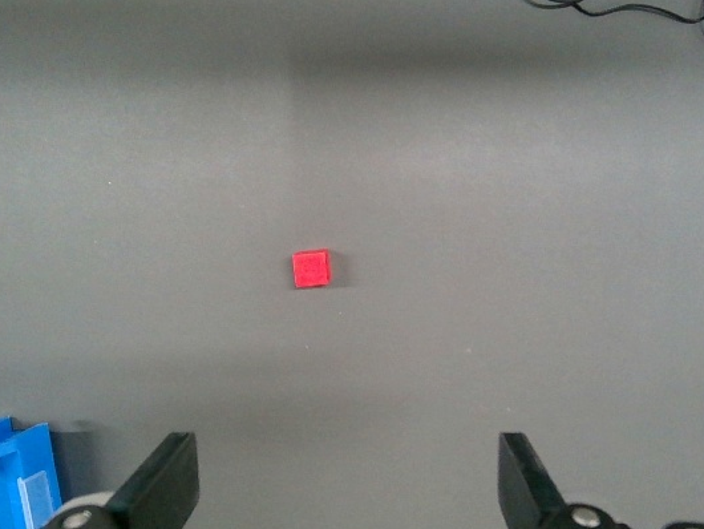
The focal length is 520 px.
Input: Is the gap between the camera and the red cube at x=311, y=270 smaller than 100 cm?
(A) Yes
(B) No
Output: (A)
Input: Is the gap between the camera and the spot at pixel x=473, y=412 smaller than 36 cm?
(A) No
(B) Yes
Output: (A)
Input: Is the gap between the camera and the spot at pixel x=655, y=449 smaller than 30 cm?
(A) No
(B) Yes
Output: (A)
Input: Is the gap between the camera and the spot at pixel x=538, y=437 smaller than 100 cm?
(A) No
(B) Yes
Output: (B)
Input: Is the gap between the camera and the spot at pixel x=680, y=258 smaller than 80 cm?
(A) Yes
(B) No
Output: (A)
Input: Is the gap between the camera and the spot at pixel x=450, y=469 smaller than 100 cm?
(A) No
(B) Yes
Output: (B)
